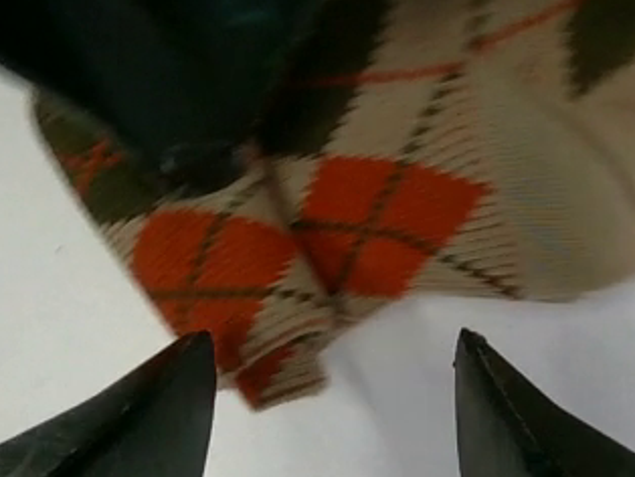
[request] Camera distance of the surface at column 286, row 255?
[reply] ~168 mm
[request] What distance separates the surface at column 490, row 473 from the camera?
[reply] ~105 mm
[request] Tell me the distance from the viewpoint to the surface at column 243, row 429.
[reply] ~207 mm
[request] The surface at column 300, row 201: less than 100 mm from camera? (yes/no)
[reply] No
[request] whether the surface at column 443, row 380 is farther from the viewer than the surface at column 231, row 188
(yes/no)
[reply] Yes
[request] From where this photo was taken, how far away is the surface at column 468, row 209?
[reply] ~167 mm
